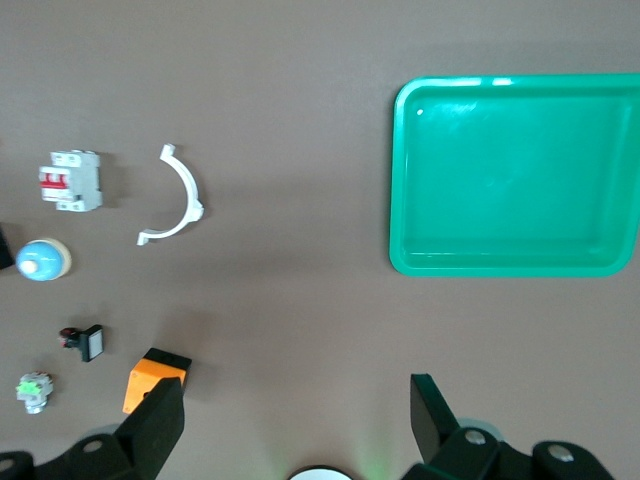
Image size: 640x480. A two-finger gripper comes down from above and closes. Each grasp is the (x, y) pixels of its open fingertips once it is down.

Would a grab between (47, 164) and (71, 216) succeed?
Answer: Yes

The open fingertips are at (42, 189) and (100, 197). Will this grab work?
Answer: Yes

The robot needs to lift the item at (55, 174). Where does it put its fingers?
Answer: [[66, 147], [74, 214]]

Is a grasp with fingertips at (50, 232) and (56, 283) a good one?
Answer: Yes

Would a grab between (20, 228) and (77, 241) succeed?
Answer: No

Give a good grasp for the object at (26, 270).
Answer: [[33, 233], [64, 281]]

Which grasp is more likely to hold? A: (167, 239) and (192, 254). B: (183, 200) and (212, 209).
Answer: B

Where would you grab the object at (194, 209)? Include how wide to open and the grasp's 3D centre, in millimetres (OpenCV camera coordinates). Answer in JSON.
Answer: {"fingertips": [[183, 206], [209, 216]], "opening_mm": 40, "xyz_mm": [-181, -43, 555]}

